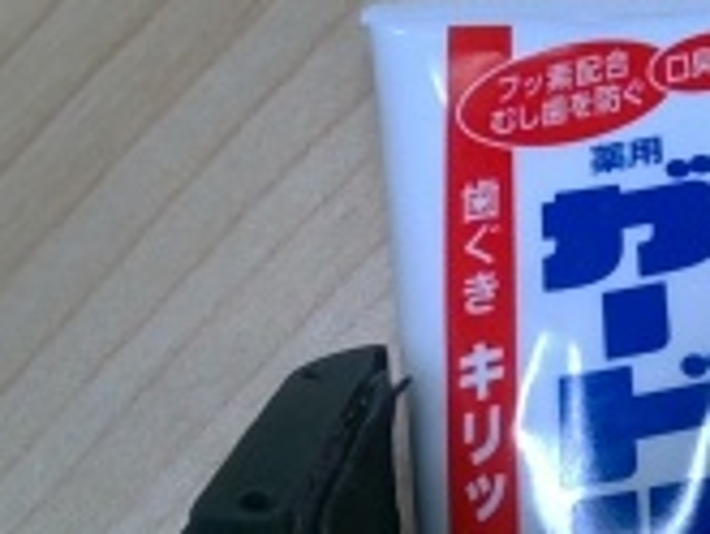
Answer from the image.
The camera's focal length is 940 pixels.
Prompt: Depth-wise, the spot at pixel x=264, y=514 or the spot at pixel x=643, y=23: which comes first?
Response: The spot at pixel x=264, y=514

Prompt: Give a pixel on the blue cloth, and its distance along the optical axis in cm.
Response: No blue cloth in view

